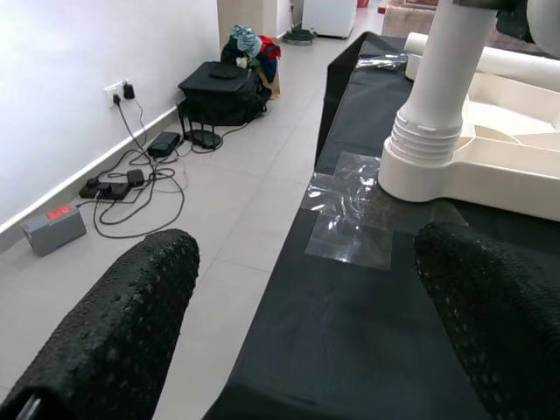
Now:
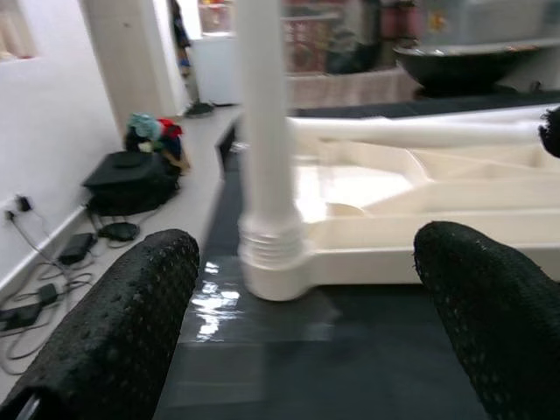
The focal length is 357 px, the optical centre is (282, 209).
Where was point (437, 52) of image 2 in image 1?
out of view
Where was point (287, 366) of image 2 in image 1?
hidden
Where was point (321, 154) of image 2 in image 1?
hidden
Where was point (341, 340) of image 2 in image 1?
hidden
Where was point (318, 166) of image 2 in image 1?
hidden
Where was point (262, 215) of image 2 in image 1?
[426, 106]
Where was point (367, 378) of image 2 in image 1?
hidden
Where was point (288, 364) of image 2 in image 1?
hidden
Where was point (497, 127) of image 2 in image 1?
out of view
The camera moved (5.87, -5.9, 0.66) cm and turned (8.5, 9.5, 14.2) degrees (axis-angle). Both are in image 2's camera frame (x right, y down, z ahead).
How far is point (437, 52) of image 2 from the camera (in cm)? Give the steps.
In image 1: out of view, so can't triangulate
Depth by eye ≈ 93.4 cm
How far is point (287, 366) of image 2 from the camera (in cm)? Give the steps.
In image 1: hidden, so can't triangulate
Depth by eye ≈ 24.0 cm
